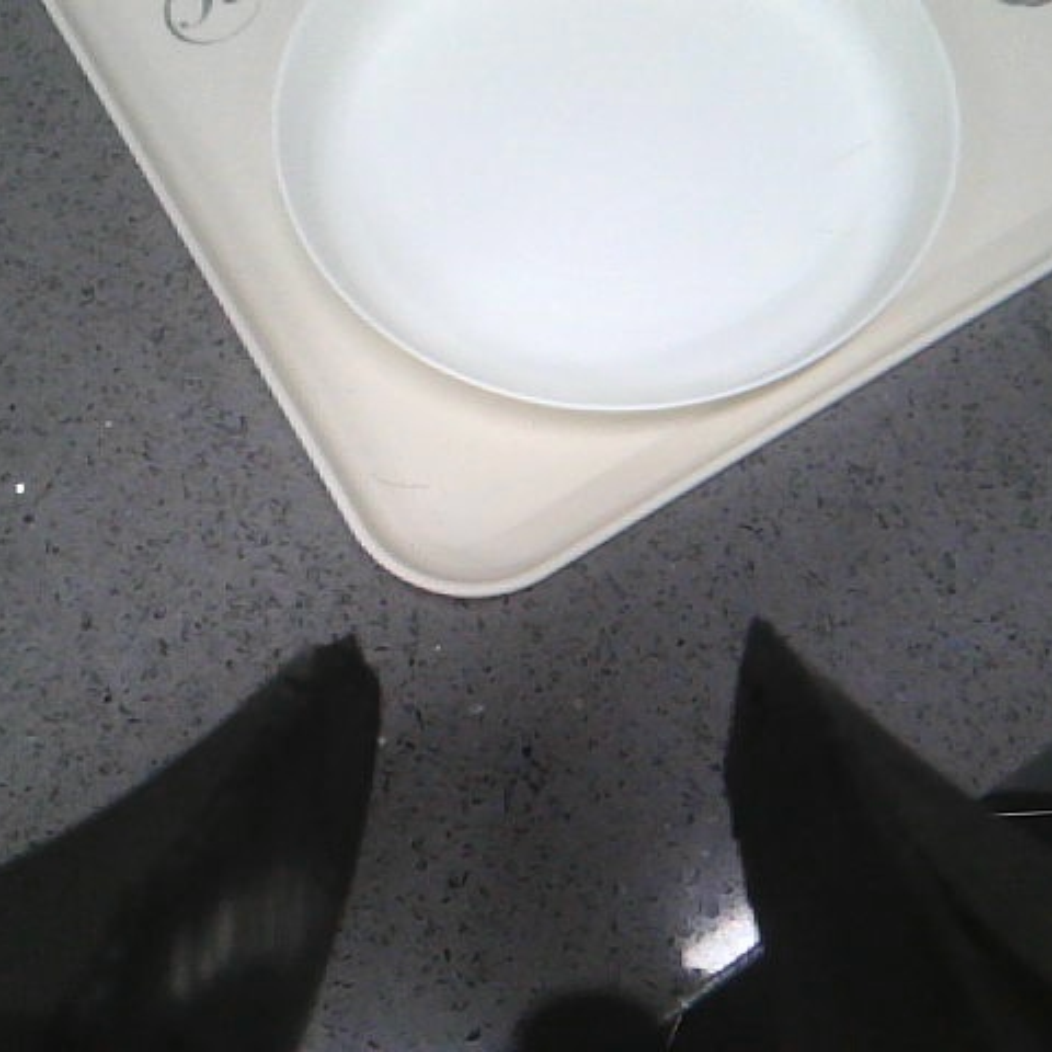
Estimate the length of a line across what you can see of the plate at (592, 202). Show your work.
True size ≈ 17.5 cm
Opposite edges: (286, 204), (945, 204)
Apparent size = 945 - 286 = 659 px
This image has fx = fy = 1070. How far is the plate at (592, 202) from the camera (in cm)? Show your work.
Distance from the camera = focal length × true size / apparent size = 1070 × 17.5 / 659 = 28.4 cm
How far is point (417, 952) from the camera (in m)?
0.24
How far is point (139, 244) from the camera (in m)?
0.30
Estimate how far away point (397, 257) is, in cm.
29.9
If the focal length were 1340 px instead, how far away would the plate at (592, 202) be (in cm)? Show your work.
Distance from the camera = focal length × true size / apparent size = 1340 × 17.5 / 659 = 35.6 cm
